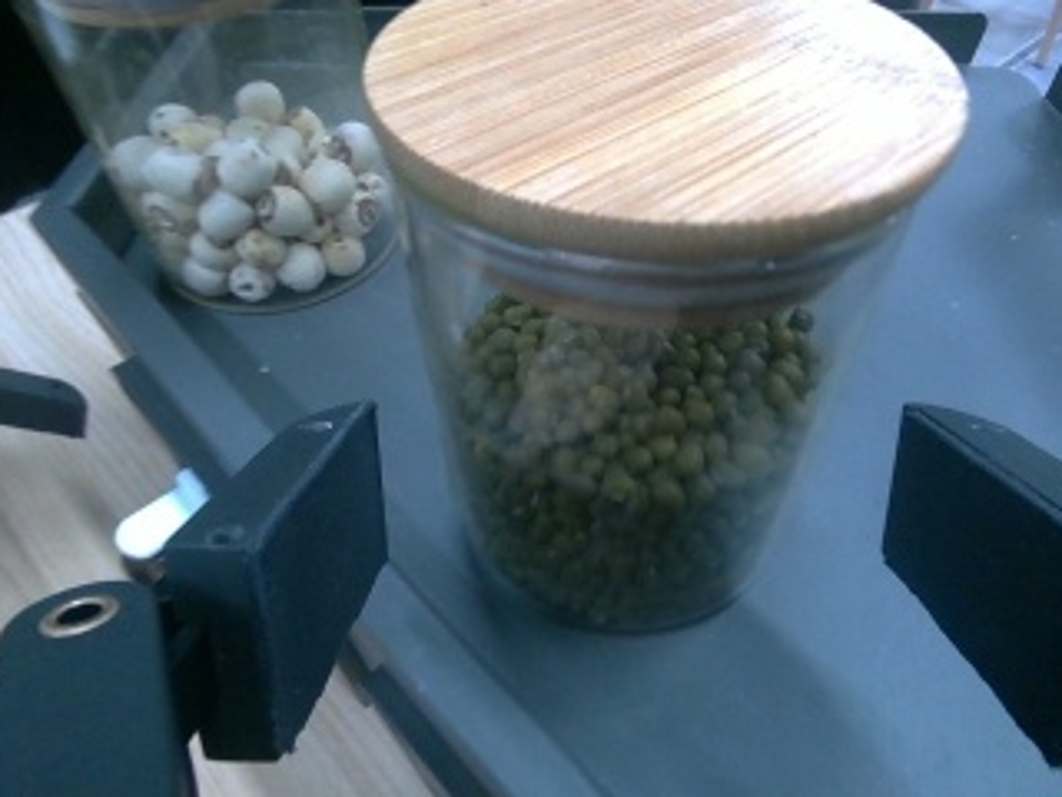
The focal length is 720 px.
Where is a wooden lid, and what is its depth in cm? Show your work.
Location: (672, 131)
Edge pixels: (379, 131), (960, 131)
Size in the image = 960 - 379 = 581 px
Real size ~ 5.8 cm
Distance = focal length * real size / size in the image = 720 * 5.8 / 581 = 7.2 cm
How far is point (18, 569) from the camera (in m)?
0.264
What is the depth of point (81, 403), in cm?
25.0
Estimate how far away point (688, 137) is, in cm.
7.0
